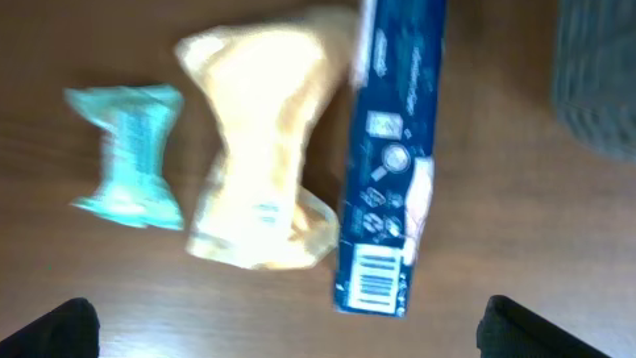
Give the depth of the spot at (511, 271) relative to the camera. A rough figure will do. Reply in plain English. The camera is 14 inches from the spot at (511, 271).
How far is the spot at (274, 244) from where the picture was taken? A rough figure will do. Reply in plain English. I'd say 14 inches.
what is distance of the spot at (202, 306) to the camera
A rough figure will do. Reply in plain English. It's 15 inches away.
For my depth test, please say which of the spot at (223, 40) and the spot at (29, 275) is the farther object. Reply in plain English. The spot at (29, 275) is the farther one.
